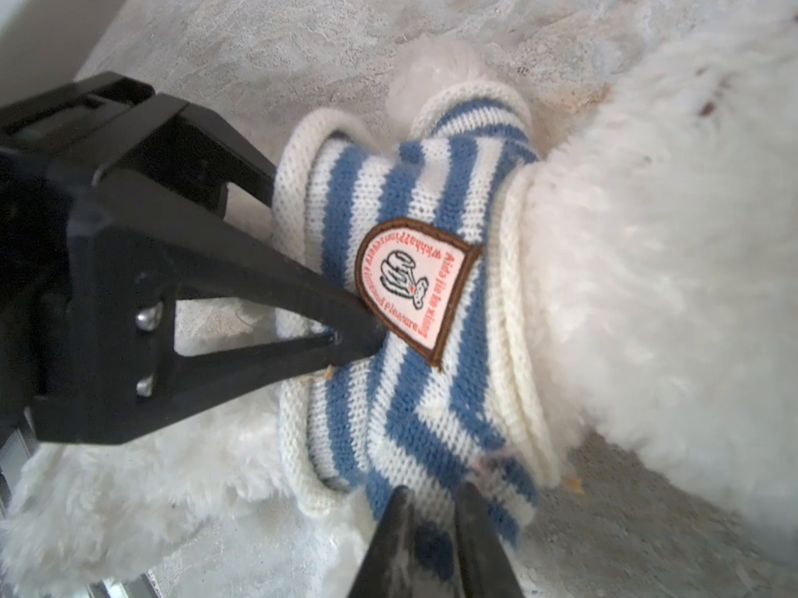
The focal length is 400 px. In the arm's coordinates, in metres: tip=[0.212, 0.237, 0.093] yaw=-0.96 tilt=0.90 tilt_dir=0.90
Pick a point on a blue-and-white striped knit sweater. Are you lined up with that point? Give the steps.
Blue-and-white striped knit sweater: pixel (401, 419)
Spot straight below the gripper: (428, 505)
Gap right in the picture ≈ -0.008 m
Gap up in the picture ≈ 0.019 m
Picture right, in the arm's axes = (cos(yaw), sin(yaw)) = (cos(-0.96), sin(-0.96)) = (0.574, -0.819)
Picture up, in the arm's axes = (-sin(yaw), cos(yaw)) = (0.819, 0.574)
Move = gap right · picture right + gap up · picture up = -0.008 · (0.574, -0.819) + 0.019 · (0.819, 0.574) = (0.011, 0.017) m
New position = tip + move = (0.212, 0.237) + (0.011, 0.017) = (0.223, 0.254) m
Distance to move = √(0.011² + 0.017²) = 0.02025 m
Lined up (within 0.02 m)? 0.02025 ≥ 0.02, so no
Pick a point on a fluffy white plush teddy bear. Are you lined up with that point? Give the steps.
Fluffy white plush teddy bear: pixel (755, 247)
Spot straight below the gripper: (428, 505)
Gap right in the picture ≈ 0.072 m
Gap up in the picture ≈ 0.044 m
Picture right, in the arm's axes = (cos(yaw), sin(yaw)) = (cos(-0.96), sin(-0.96)) = (0.574, -0.819)
Picture up, in the arm's axes = (-sin(yaw), cos(yaw)) = (0.819, 0.574)
Move = gap right · picture right + gap up · picture up = 0.072 · (0.574, -0.819) + 0.044 · (0.819, 0.574) = (0.077, -0.034) m
New position = tip + move = (0.212, 0.237) + (0.077, -0.034) = (0.289, 0.203) m
Distance to move = √(0.077² + (-0.034)²) = 0.084 m
Lined up (within 0.02 m)? 0.084 ≥ 0.02, so no
